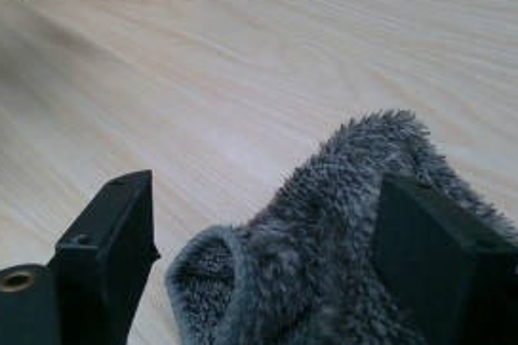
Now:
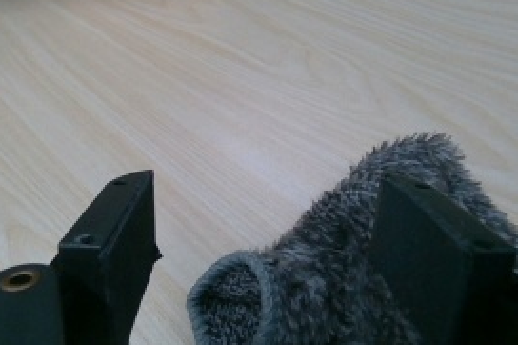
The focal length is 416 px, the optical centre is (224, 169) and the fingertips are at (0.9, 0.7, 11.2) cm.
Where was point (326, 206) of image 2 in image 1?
[297, 182]
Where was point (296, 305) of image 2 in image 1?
[268, 275]
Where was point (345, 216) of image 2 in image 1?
[315, 190]
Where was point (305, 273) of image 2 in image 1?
[278, 246]
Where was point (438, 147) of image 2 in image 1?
[403, 123]
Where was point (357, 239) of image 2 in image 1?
[326, 211]
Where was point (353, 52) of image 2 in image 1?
[326, 42]
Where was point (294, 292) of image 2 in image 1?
[266, 263]
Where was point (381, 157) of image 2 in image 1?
[349, 133]
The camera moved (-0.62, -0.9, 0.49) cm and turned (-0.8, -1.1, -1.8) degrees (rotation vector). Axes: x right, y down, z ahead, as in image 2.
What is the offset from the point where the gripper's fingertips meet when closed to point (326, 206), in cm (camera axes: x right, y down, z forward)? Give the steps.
In image 1: (297, 182)
Lens distortion: small
Without the rotation = (297, 182) rotated by (0.8, 1.1, 1.8) degrees = (305, 179)
Shift in y = 179 - 206 = -27 px
Pixels from centre = 179 - 169 = 10 px
Depth = (focal length · move down - pixels from centre · move ahead) / shift = (416 · (-0.9) - 10 · 0.49) / (-27) = (-374.4 - 4.9) / (-27) = -379.3 / (-27) = 14.0 cm
Right of the camera = (x - centre x) · depth / focal length = (326 - 224) · 14.0 / 416 = 3.4 cm
Down from the camera = (y - centre y) · depth / focal length = (206 - 169) · 14.0 / 416 = 1.2 cm
From the fingertips = (right, down, depth) - fingertips = (3.4, 1.2, 14.0) - (0.9, 0.7, 11.2) = (2.5, 0.5, 2.8) cm
Is that point where the fingertips would close? no
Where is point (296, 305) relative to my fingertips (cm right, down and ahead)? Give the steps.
In image 1: (268, 275)
Lens distortion: small
Without the rotation = (268, 275) rotated by (0.8, 1.1, 1.8) degrees = (273, 271)
Shift in y = 271 - 305 = -34 px
Pixels from centre = 271 - 169 = 102 px
Depth = (focal length · move down - pixels from centre · move ahead) / shift = (416 · (-0.9) - 102 · 0.49) / (-34) = (-374.4 - 49.98) / (-34) = -424.38 / (-34) = 12.5 cm
Right of the camera = (x - centre x) · depth / focal length = (296 - 224) · 12.5 / 416 = 2.2 cm
Down from the camera = (y - centre y) · depth / focal length = (305 - 169) · 12.5 / 416 = 4.1 cm
From the fingertips = (right, down, depth) - fingertips = (2.2, 4.1, 12.5) - (0.9, 0.7, 11.2) = (1.3, 3.4, 1.3) cm
Is that point where the fingertips would close? no
